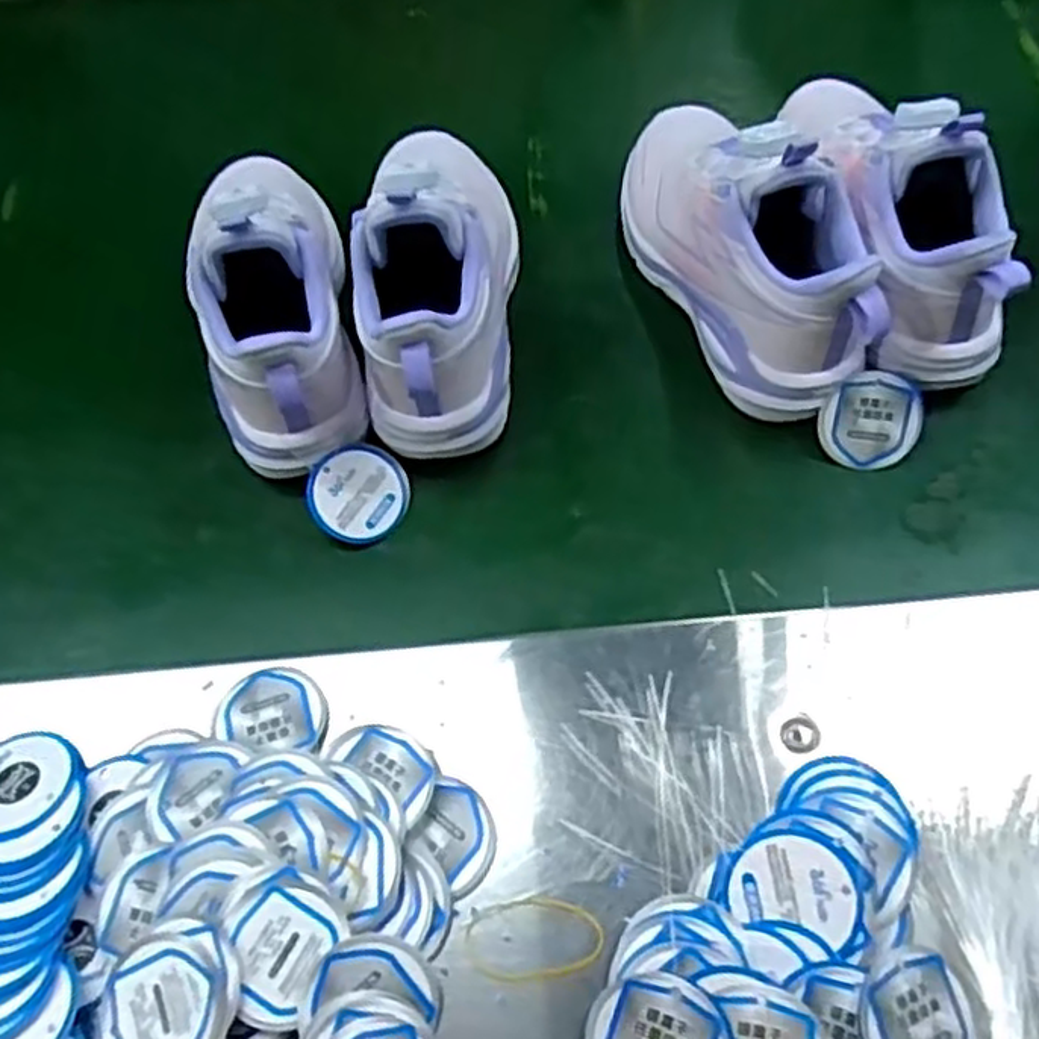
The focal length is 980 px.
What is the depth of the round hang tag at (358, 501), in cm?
49.6
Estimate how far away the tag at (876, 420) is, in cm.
49.3
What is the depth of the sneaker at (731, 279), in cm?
51.5
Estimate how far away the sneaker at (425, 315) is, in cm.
51.3
